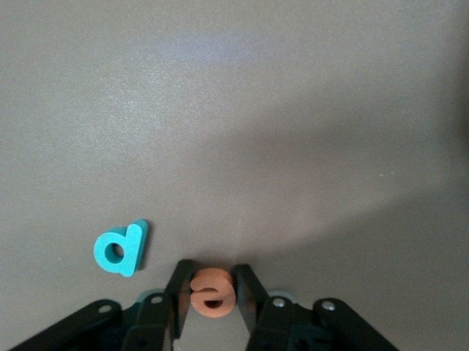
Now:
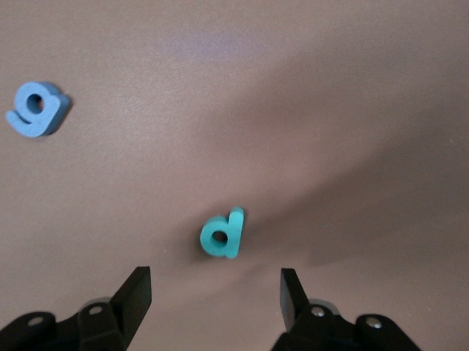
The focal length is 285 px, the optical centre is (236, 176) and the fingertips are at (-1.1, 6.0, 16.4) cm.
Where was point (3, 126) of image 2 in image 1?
out of view
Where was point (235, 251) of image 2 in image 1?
[131, 269]
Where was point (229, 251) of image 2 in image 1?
[124, 268]
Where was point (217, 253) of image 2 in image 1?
[110, 268]
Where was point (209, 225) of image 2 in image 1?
[105, 236]
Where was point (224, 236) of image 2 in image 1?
[121, 250]
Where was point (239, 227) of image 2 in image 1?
[137, 242]
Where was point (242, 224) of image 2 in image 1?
[141, 239]
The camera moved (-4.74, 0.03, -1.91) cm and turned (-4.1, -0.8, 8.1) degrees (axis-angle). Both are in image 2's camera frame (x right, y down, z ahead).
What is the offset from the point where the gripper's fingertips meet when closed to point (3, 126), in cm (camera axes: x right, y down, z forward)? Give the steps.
In image 1: out of view, so can't triangulate
Depth ≈ 17.5 cm
Right of the camera ≈ -14.5 cm
Down from the camera ≈ -3.2 cm
From the fingertips = (right, down, depth) - fingertips = (-14.5, -3.2, 17.5) - (-1.1, 6.0, 16.4) = (-13.4, -9.2, 1.1) cm
If I closed now, would that point be between the fingertips? no
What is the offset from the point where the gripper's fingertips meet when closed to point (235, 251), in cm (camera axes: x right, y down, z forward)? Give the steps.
In image 1: (131, 269)
Lens distortion: small
With the camera's turn undone = (131, 269) rotated by (4.1, 0.8, -8.1) degrees = (150, 260)
Disparity in x = 150 - 235 = -85 px
Pixels from centre = 150 - 236 = -86 px
Depth = (focal length · move right - pixels from centre · move ahead) / disparity = (285 · (-4.74) - (-86) · (-1.91)) / (-85) = (-1350.9 - 164.26) / (-85) = -1515.16 / (-85) = 17.8 cm
Right of the camera = (x - centre x) · depth / focal length = (235 - 236) · 17.8 / 285 = -0.1 cm
Down from the camera = (y - centre y) · depth / focal length = (251 - 176) · 17.8 / 285 = 4.7 cm
From the fingertips = (right, down, depth) - fingertips = (-0.1, 4.7, 17.8) - (-1.1, 6.0, 16.4) = (1.0, -1.3, 1.4) cm
If I closed now, would that point be between the fingertips? no
